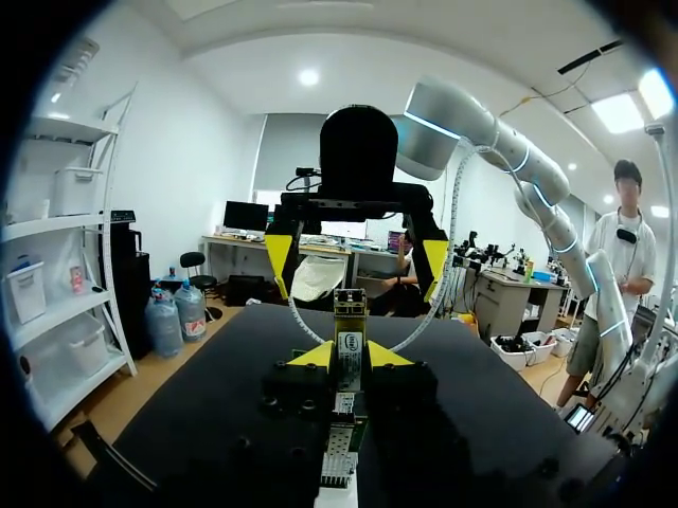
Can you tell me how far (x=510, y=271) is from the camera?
86.29 inches

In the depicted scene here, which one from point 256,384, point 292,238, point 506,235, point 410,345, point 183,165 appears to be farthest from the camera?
point 506,235

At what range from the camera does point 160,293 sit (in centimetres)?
113.1

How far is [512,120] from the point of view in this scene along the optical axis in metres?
1.725

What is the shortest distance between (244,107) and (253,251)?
210.0cm

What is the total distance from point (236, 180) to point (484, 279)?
131.46 inches

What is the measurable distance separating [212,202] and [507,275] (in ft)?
11.285

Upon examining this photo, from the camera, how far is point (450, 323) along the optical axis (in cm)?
64.8

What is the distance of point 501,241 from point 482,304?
1.627 m

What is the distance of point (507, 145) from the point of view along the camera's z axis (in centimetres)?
27.9

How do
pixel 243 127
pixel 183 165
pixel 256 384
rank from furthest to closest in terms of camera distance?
pixel 243 127, pixel 183 165, pixel 256 384

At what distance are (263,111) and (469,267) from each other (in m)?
3.383

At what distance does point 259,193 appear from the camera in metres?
2.924

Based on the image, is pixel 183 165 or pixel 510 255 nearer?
pixel 183 165

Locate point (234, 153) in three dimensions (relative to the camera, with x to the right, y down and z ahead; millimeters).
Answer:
(-1602, -1467, 2573)

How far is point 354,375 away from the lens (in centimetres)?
10.0

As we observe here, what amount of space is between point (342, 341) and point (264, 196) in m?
3.210

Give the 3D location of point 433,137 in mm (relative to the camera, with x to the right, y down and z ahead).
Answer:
(118, -171, 263)

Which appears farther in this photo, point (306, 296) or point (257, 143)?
point (257, 143)

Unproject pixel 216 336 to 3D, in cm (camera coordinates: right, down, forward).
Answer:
(-29.6, 17.2, 41.3)

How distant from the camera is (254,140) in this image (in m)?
2.778

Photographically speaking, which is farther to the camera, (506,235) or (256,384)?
(506,235)

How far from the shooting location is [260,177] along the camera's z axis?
2890 mm
